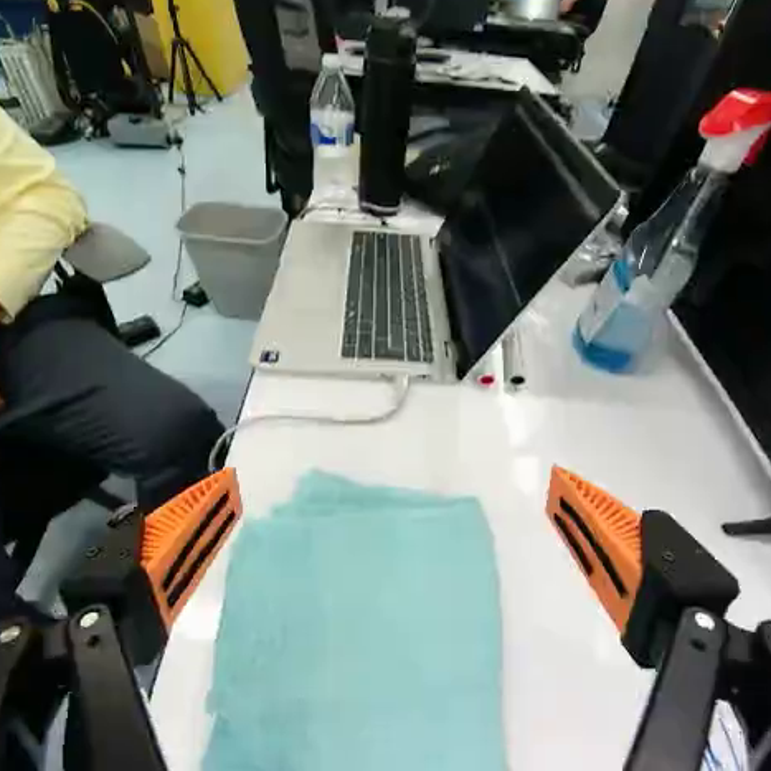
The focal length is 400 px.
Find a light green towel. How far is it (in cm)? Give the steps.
Pixel: (359, 654)
Opposite edges: (222, 621), (499, 621)
Size in the image = 499 - 222 = 277 px
Real size ~ 18.6 cm
Distance = focal length * real size / size in the image = 400 * 18.6 / 277 = 26.9 cm
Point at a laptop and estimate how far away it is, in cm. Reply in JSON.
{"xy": [368, 301], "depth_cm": 50.2}
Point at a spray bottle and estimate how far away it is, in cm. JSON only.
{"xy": [652, 268], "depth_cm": 38.9}
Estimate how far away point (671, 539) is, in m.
0.121
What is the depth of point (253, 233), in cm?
146.5
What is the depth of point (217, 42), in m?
3.154
